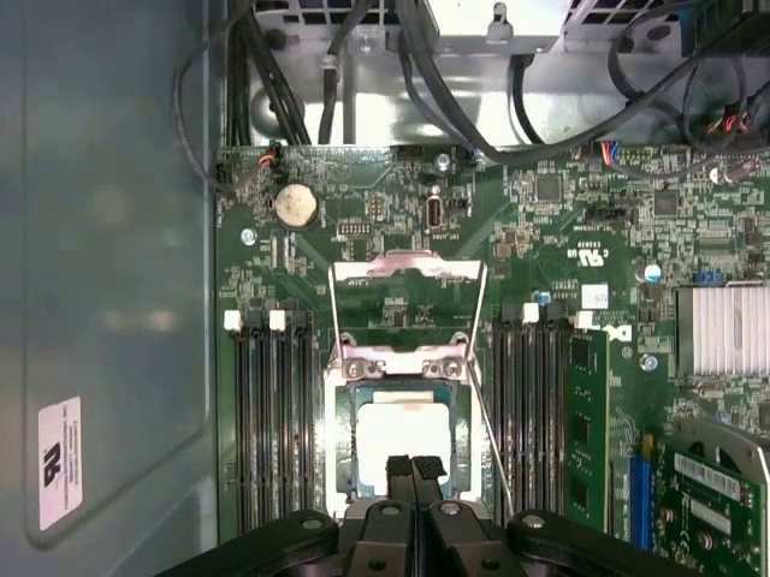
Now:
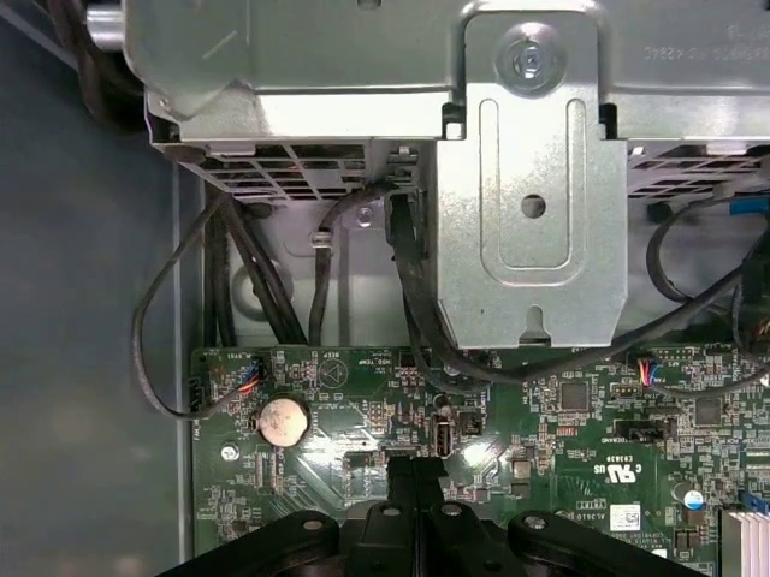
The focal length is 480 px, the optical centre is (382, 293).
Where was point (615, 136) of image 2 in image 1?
out of view
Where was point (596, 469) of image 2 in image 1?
[568, 253]
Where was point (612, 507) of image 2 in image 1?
[584, 288]
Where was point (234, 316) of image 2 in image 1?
[251, 132]
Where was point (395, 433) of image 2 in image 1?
[392, 219]
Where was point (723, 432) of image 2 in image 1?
[679, 222]
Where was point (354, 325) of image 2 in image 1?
[357, 137]
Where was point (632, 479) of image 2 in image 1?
[600, 262]
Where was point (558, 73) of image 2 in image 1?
out of view
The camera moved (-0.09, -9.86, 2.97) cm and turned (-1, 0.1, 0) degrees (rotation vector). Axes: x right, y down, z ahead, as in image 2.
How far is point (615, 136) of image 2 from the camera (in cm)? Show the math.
In image 1: out of view, so can't triangulate
Depth by eye: about 12.1 cm
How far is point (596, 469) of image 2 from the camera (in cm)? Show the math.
In image 1: (568, 253)
Lens distortion: small
Corrected for the turn = (568, 253) rotated by (1, -0.1, 0) degrees = (567, 245)
Disparity in y = 245 - 469 = -224 px
Pixels from centre = 245 - 293 = -48 px
Depth = (focal length * move down - pixels from centre * move ahead) / disparity = (480 * (-9.86) - (-48) * 2.97) / (-224) = (-4732.8 - (-142.56)) / (-224) = -4590.24 / (-224) = 20.5 cm
